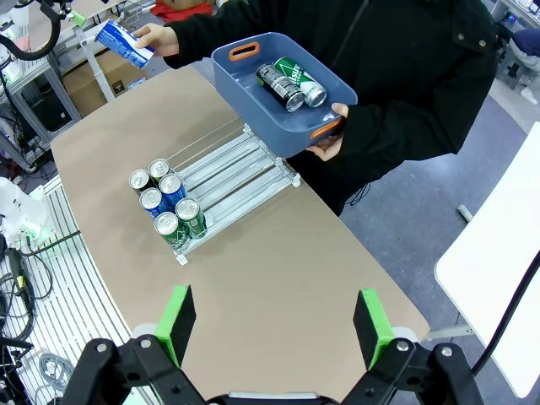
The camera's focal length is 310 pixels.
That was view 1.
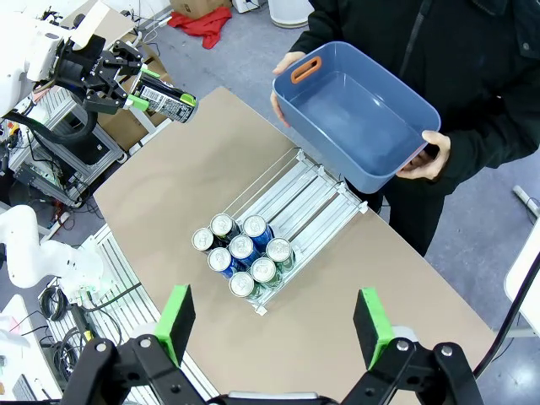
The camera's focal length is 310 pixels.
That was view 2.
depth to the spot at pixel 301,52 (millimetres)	609
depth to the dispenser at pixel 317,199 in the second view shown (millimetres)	787
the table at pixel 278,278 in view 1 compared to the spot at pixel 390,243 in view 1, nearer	table at pixel 278,278 in view 1
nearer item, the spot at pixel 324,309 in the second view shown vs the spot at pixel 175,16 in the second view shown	spot at pixel 324,309 in the second view shown
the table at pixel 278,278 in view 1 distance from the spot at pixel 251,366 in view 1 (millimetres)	219
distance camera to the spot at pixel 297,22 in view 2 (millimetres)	2241
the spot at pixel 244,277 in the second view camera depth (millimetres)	603
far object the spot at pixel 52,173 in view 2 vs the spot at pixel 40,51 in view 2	spot at pixel 52,173 in view 2
